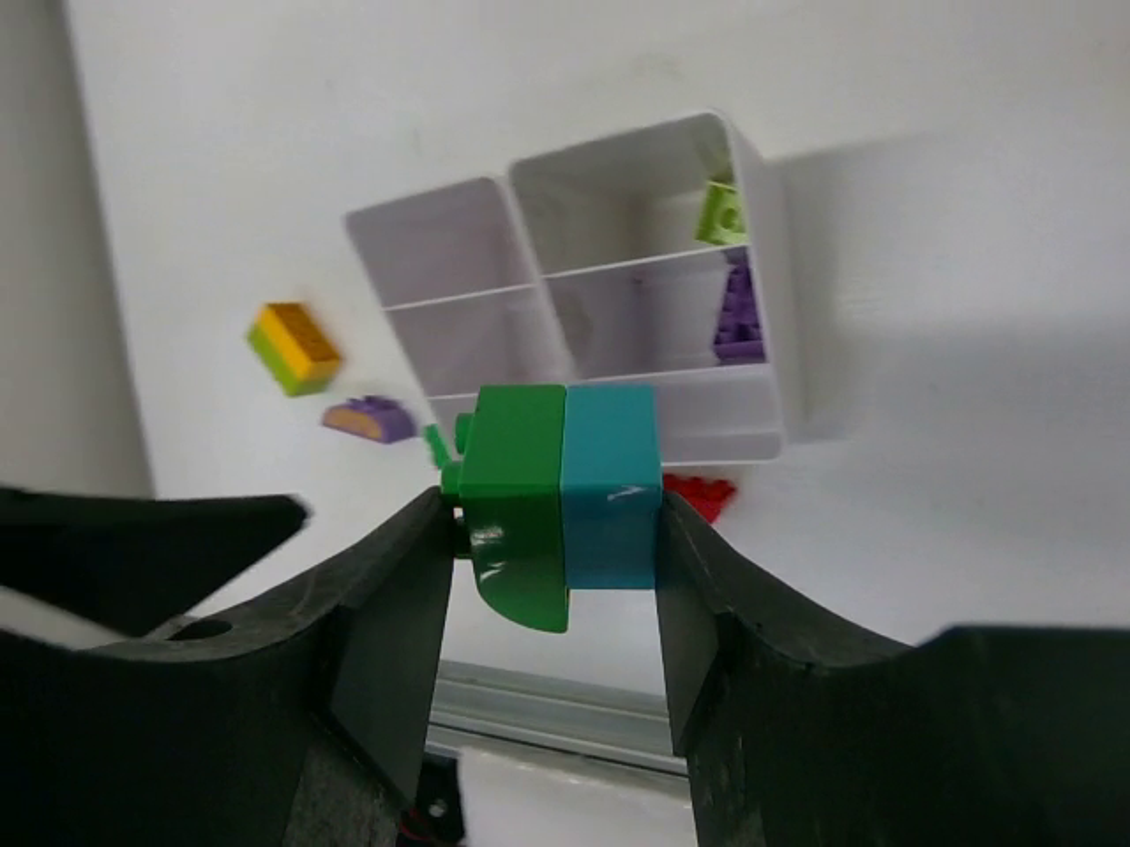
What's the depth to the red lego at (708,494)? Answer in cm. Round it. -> approx. 39 centimetres
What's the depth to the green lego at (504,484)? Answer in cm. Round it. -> approx. 13 centimetres
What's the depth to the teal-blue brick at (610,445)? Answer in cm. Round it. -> approx. 14 centimetres
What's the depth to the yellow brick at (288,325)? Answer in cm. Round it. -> approx. 52 centimetres
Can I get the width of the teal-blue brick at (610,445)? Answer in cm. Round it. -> approx. 2 centimetres
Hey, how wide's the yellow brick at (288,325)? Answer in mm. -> approx. 36 millimetres
